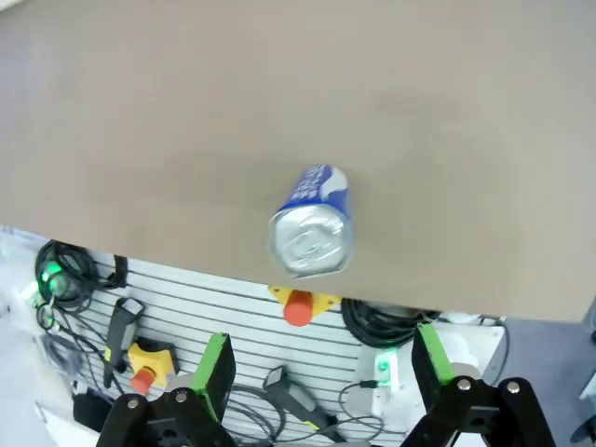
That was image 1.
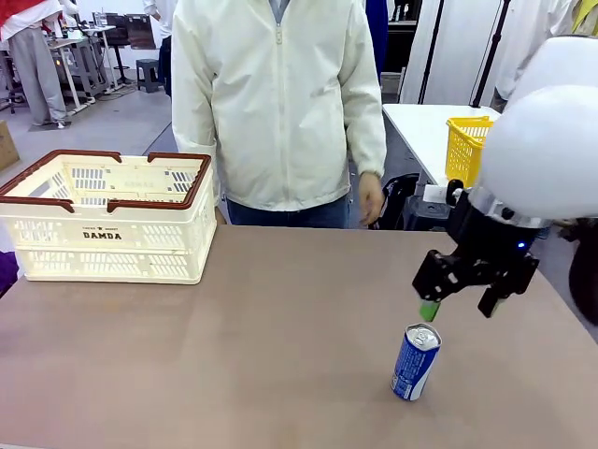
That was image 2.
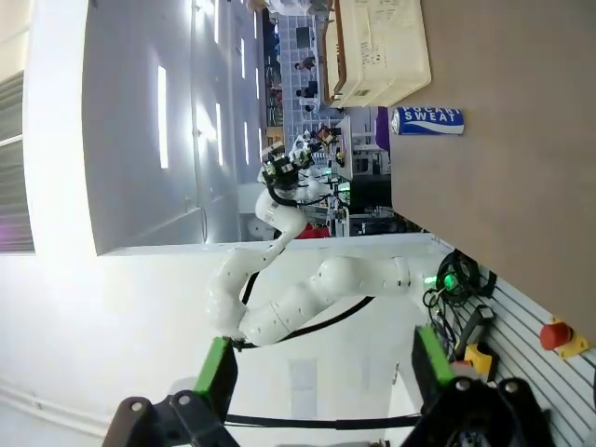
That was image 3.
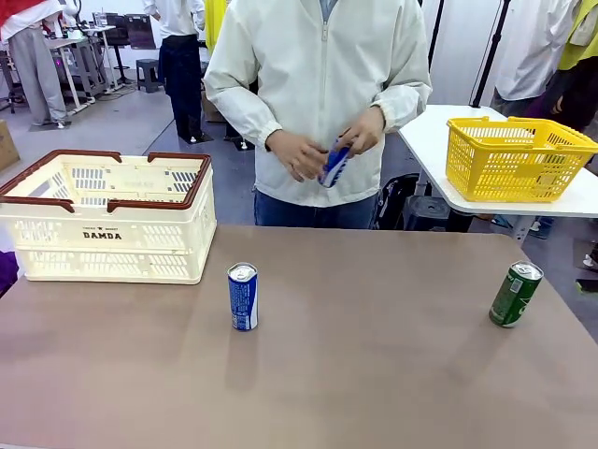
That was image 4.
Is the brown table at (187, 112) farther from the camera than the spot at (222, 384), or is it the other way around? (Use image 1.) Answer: the brown table at (187, 112)
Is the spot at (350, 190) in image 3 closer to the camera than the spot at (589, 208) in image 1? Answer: no
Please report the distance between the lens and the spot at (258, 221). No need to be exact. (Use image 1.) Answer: about 343 mm
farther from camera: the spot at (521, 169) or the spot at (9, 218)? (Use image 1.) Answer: the spot at (9, 218)
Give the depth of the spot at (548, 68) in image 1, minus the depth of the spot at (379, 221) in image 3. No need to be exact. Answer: -3617 mm
